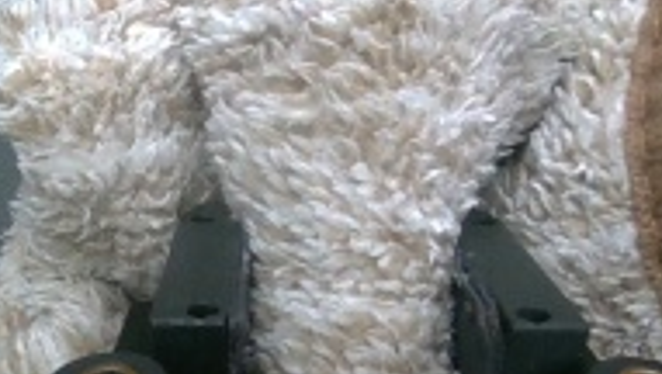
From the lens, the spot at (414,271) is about 9.6 centimeters away.
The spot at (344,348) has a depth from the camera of 9.3 centimeters.
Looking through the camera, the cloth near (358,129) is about 10.3 centimeters away.
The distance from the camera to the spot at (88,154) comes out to 11.5 centimeters.
